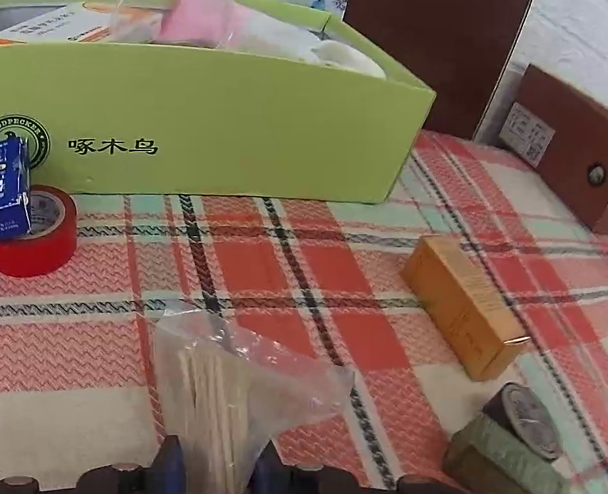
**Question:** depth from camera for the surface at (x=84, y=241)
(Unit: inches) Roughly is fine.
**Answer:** About 9 inches.

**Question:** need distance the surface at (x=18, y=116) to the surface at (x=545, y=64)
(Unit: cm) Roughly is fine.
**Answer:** About 58 centimetres.

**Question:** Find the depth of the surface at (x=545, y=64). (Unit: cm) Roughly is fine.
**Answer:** About 54 centimetres.

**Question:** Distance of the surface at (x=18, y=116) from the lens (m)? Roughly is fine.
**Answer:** About 0.20 metres.

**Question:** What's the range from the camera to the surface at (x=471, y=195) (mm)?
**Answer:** About 401 millimetres.

